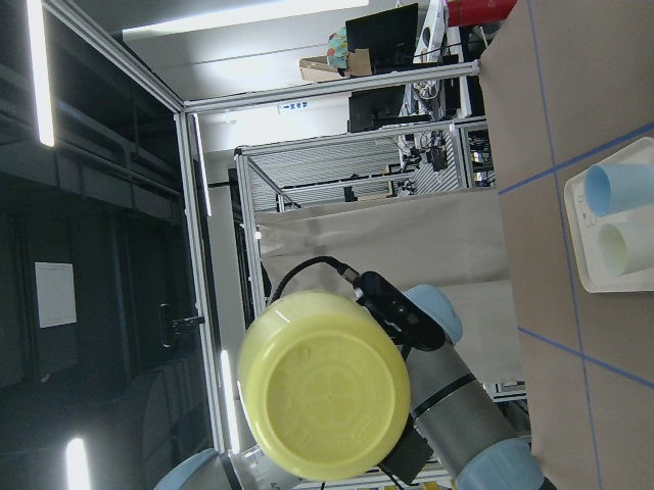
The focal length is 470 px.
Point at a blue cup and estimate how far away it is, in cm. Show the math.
Pixel: (616, 188)
Edges: (619, 163), (619, 211)
Size in pixels = 211 - 163 = 48 px
Real size ≈ 6.7 cm
Distance from the camera = focal length × real size / size in pixels = 470 × 6.7 / 48 = 65.6 cm
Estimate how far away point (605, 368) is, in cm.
89.6
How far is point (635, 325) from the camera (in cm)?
77.8
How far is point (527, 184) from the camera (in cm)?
116.4
